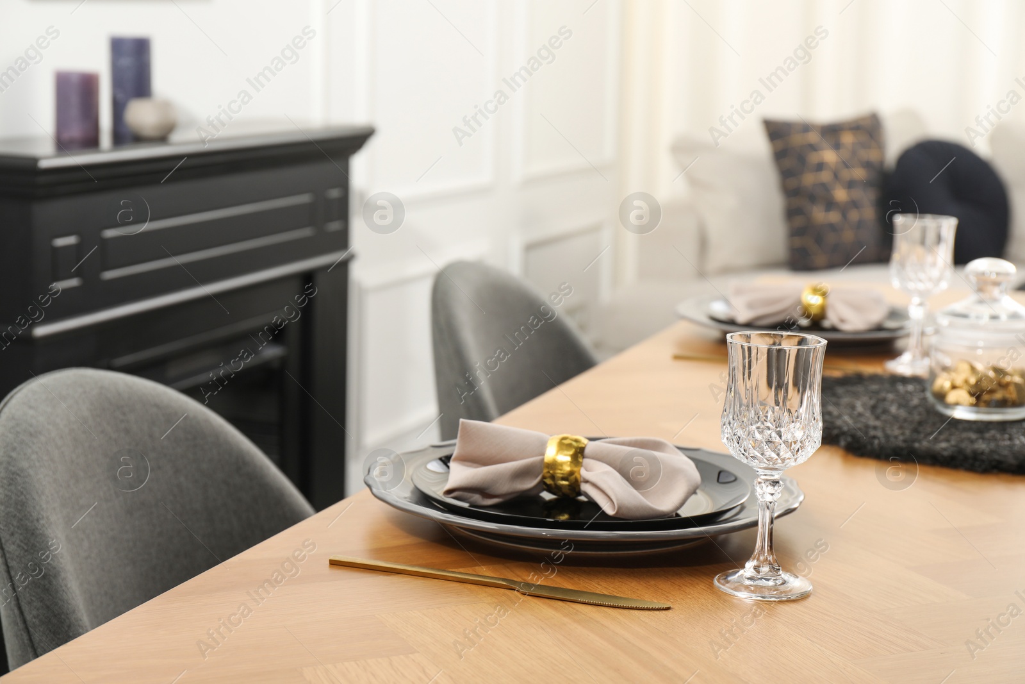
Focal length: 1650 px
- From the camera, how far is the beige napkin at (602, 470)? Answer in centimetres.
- 107.4 cm
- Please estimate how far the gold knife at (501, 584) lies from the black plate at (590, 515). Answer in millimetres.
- 91 mm
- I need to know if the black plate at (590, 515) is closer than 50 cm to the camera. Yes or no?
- no
